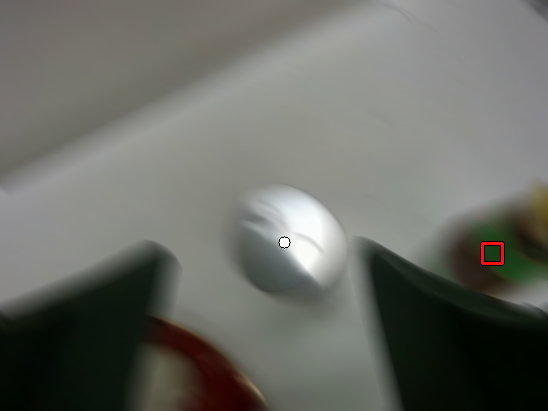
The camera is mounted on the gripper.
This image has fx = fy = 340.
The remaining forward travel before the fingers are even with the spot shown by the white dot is 17 mm.
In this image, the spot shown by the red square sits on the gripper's right.
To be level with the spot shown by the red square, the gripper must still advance 6 mm.
